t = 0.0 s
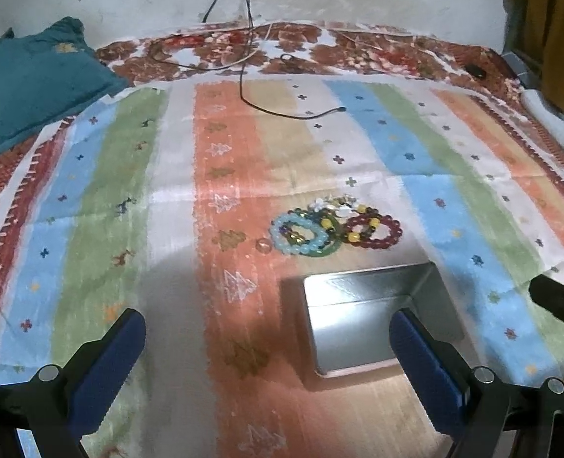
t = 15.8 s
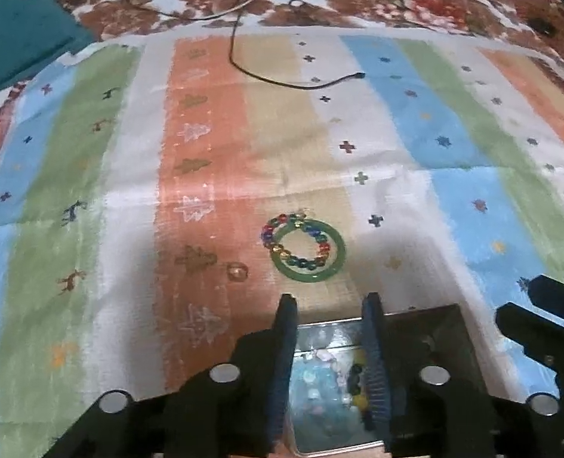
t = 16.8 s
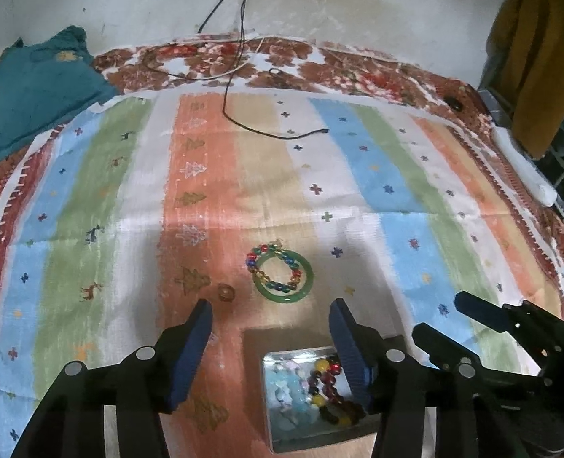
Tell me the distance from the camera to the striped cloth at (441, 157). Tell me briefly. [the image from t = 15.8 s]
0.439 metres, roughly.
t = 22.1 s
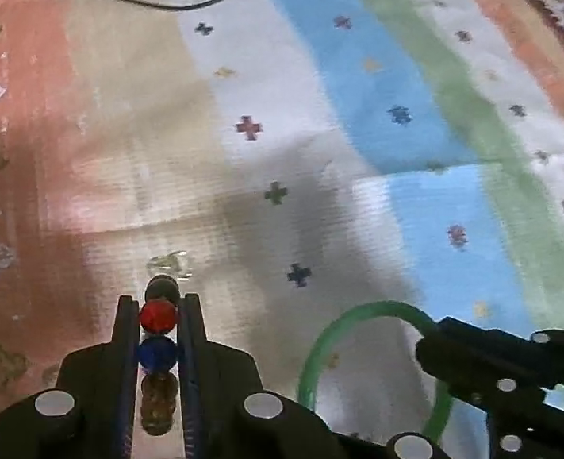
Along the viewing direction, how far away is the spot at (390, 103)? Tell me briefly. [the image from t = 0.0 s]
Looks like 0.645 metres.
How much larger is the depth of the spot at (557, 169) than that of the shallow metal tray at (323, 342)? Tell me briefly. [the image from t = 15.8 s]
Around 0.172 metres, I think.
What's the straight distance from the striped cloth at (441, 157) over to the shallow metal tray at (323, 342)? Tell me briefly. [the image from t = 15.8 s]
0.299 metres or so.
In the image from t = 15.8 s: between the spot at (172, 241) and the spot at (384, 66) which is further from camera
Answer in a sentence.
The spot at (384, 66) is more distant.
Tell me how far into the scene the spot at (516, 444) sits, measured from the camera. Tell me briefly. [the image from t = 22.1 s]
0.129 metres.
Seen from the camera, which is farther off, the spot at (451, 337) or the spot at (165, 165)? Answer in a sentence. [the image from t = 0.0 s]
The spot at (165, 165) is further away.
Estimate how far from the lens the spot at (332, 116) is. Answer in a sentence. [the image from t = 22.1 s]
I'd say 0.379 metres.
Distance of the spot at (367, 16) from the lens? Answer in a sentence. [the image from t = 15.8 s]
That's 0.708 metres.
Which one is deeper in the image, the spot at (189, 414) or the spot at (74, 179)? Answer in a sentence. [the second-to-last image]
That would be the spot at (74, 179).
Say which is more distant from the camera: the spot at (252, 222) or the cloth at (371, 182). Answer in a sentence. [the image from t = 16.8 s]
The cloth at (371, 182) sits farther back.
